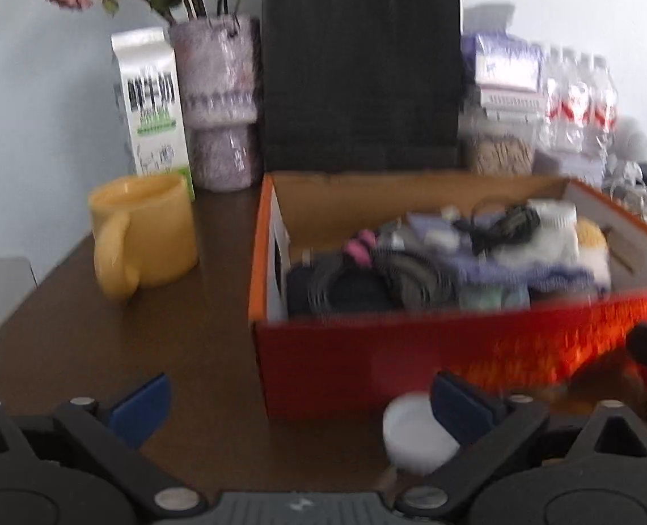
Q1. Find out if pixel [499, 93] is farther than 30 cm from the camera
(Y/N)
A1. Y

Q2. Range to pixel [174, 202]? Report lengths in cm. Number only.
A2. 34.3

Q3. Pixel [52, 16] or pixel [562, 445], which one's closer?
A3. pixel [562, 445]

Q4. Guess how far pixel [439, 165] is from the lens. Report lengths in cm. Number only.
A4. 54.4

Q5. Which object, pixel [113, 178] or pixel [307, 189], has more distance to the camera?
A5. pixel [113, 178]

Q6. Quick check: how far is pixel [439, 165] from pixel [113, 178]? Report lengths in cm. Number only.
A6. 54.1

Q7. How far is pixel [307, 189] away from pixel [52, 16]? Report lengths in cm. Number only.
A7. 59.2

